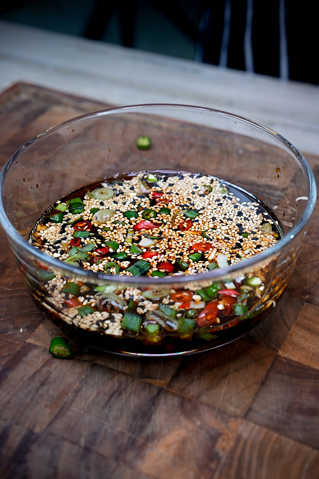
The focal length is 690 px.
In real life, the sliced red chili pepper at column 208, row 314 is about 0.7 inches long.
Out of the sliced red chili pepper at column 208, row 314 and the dark soy sauce marinade, the one further from the camera is the dark soy sauce marinade.
The real-world width of the dark soy sauce marinade is close to 5.8 inches.
